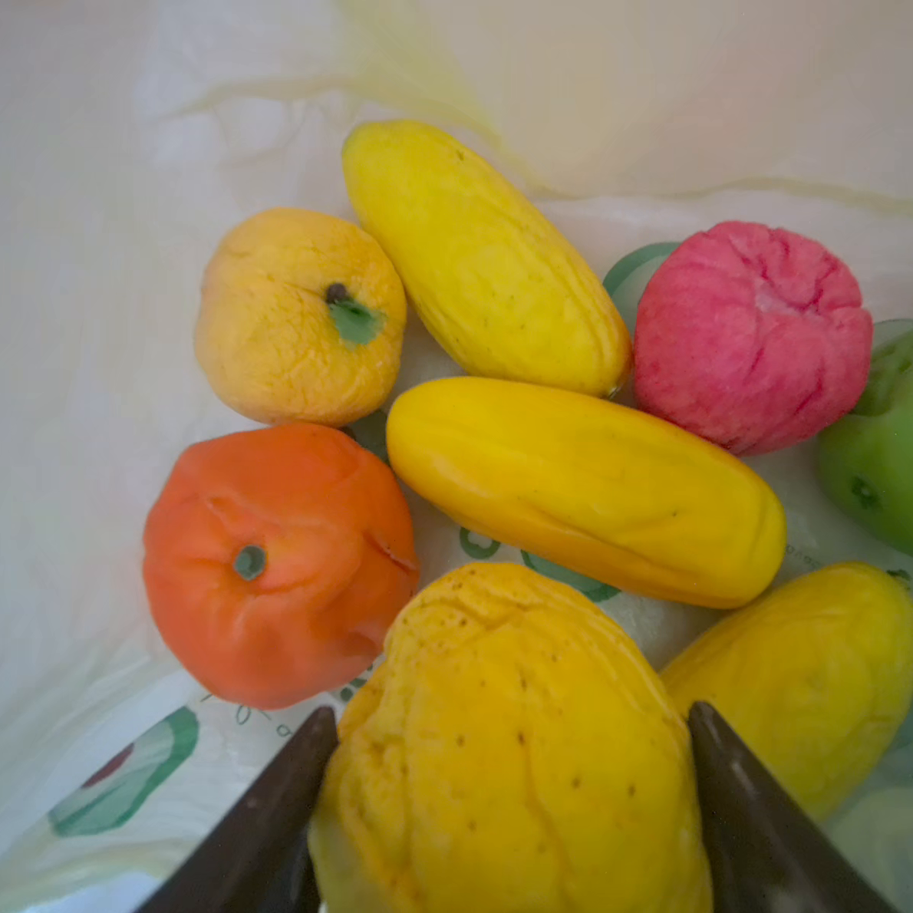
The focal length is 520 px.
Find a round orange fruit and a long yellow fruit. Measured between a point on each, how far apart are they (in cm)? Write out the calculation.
Round orange fruit: pixel (277, 565), depth ≈ 12.3 cm
Long yellow fruit: pixel (588, 485), depth ≈ 14.2 cm
Difference in the image plane ≈ 7.9 cm
Depth difference = 14.2 − 12.3 = 1.9 cm
Distance = √(difference in the image plane² + depth difference²) = √(7.9² + 1.9²) = 8.1 cm
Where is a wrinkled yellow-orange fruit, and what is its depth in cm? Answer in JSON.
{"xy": [507, 803], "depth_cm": 6.8}
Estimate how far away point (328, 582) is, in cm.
12.4
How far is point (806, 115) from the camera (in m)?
0.231
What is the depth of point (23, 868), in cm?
16.2
